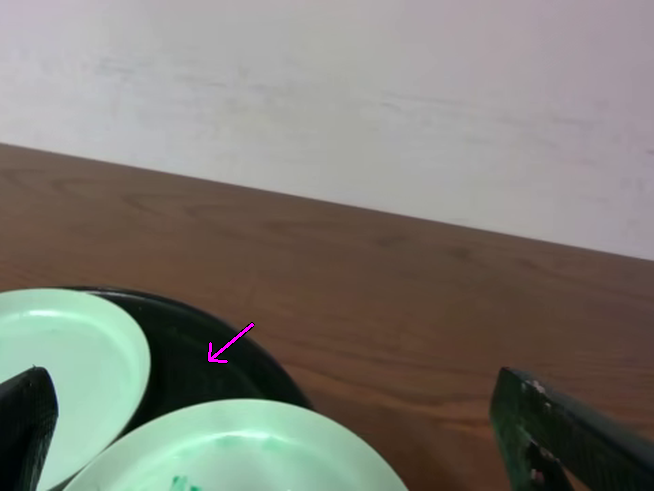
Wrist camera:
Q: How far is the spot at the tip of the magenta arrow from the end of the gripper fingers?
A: 0.249 m
